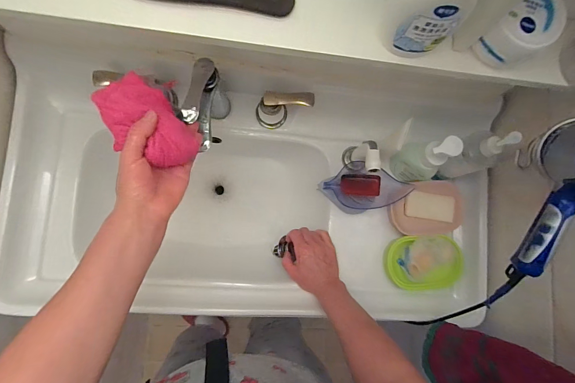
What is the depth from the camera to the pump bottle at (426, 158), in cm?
58.1
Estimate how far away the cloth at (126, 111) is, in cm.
39.6
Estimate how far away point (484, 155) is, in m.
0.527
